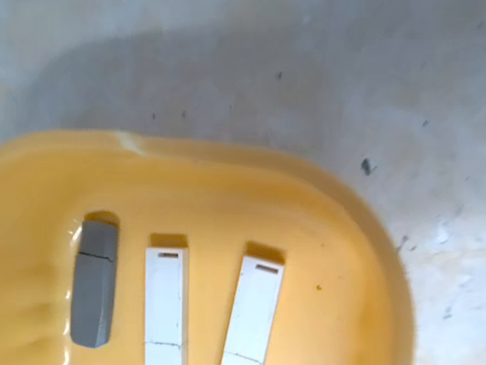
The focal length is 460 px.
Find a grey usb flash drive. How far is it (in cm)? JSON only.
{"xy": [94, 284], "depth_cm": 19.7}
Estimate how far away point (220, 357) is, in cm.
19.9
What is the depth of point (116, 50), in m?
0.203
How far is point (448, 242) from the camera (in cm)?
17.9
